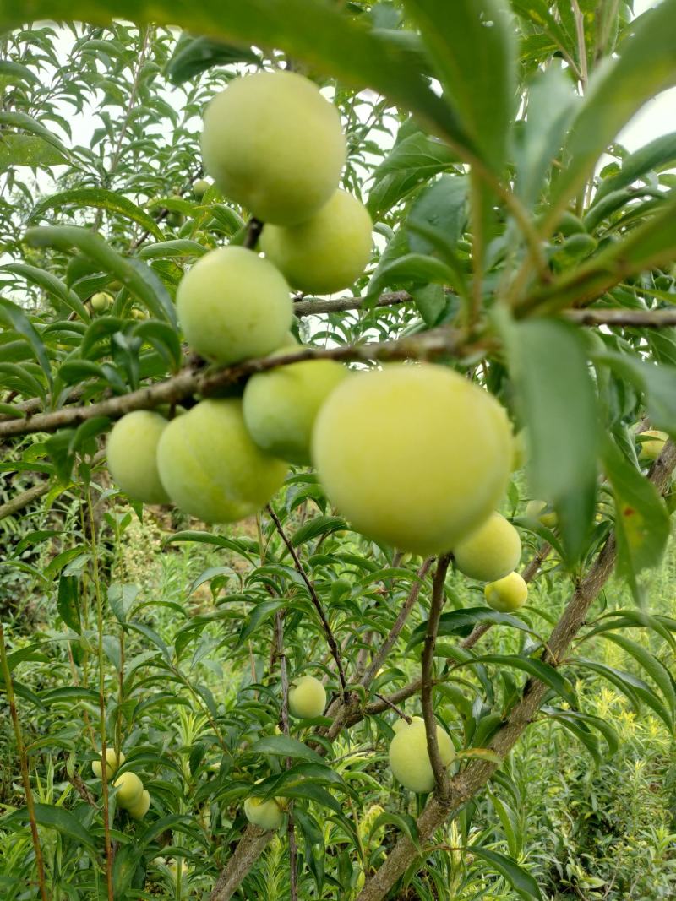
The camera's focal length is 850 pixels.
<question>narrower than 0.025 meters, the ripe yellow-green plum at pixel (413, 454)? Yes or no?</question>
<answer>No.</answer>
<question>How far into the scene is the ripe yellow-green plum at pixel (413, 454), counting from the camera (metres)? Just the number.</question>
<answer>0.214</answer>
